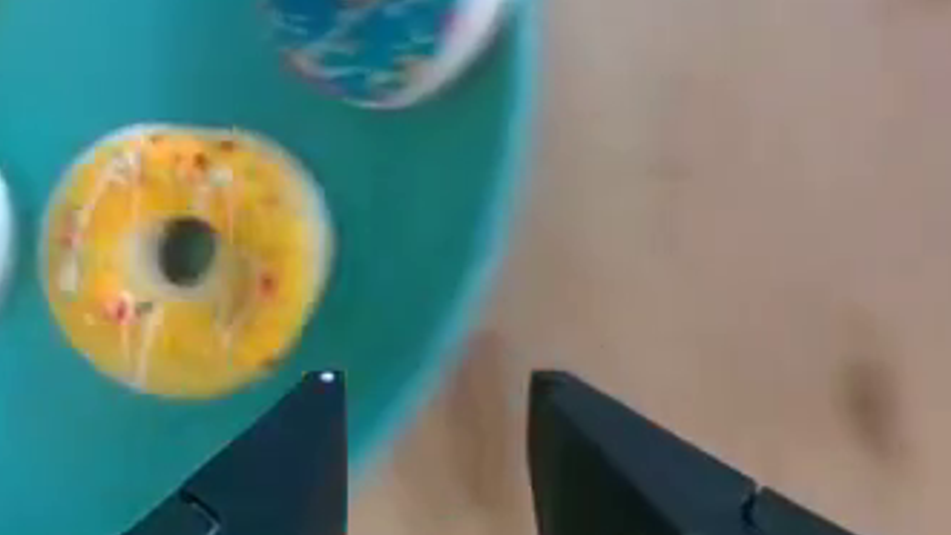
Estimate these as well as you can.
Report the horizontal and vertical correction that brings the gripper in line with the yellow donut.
40 millimeters to the left, 7 millimeters up
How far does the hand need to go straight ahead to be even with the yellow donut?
About 53 millimeters
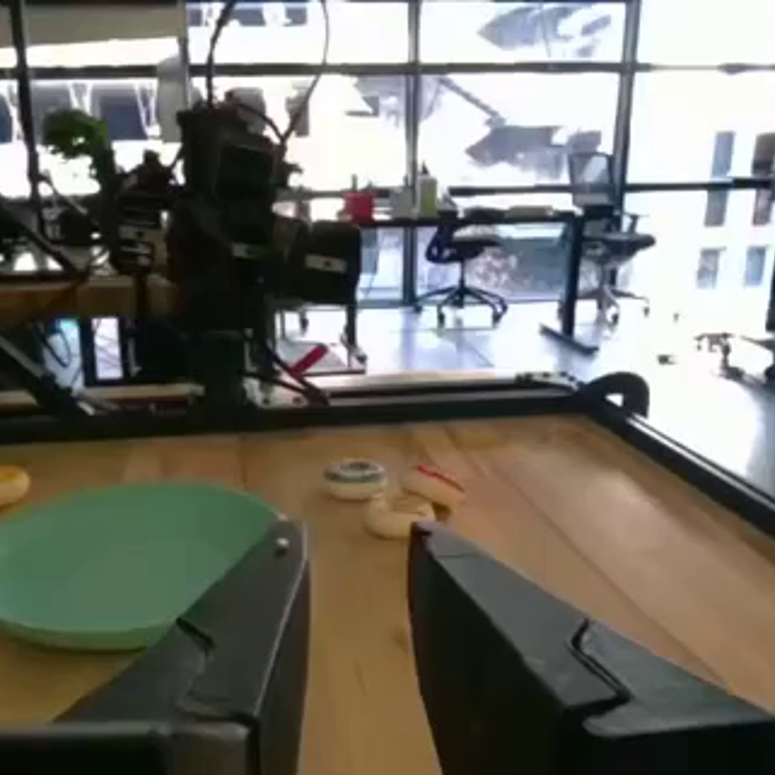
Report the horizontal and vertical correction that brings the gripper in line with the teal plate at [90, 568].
141 millimeters to the left, 197 millimeters down
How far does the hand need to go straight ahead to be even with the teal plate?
About 339 millimeters
